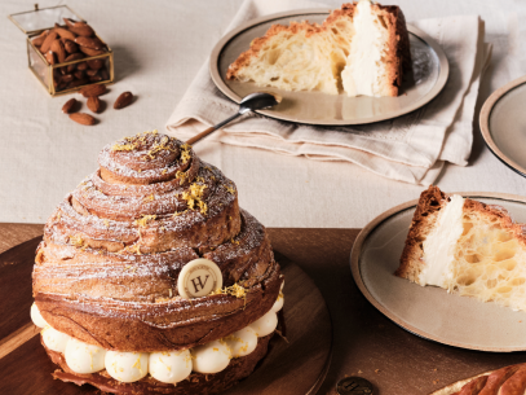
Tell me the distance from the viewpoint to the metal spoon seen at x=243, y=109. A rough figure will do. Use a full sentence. The depth of the metal spoon seen at x=243, y=109 is 1019 millimetres.
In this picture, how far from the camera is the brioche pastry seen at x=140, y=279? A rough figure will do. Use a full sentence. The brioche pastry seen at x=140, y=279 is at a depth of 715 millimetres.
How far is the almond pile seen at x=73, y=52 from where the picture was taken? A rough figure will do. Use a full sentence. The distance between the camera and the almond pile seen at x=73, y=52 comes out to 1064 millimetres.
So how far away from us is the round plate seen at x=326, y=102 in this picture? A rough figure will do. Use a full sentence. From where the picture was taken, the round plate seen at x=326, y=102 is about 1029 millimetres away.
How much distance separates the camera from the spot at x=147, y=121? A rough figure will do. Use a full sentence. The spot at x=147, y=121 sits 1083 millimetres from the camera.
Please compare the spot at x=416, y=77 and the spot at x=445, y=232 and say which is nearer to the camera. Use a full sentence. Comparing the spot at x=416, y=77 with the spot at x=445, y=232, the nearer to the camera is the spot at x=445, y=232.
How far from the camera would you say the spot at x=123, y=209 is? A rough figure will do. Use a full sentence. The spot at x=123, y=209 has a depth from the camera of 722 millimetres.
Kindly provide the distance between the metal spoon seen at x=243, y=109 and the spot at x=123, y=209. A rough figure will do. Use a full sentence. The segment joining the metal spoon seen at x=243, y=109 and the spot at x=123, y=209 has a length of 322 millimetres.
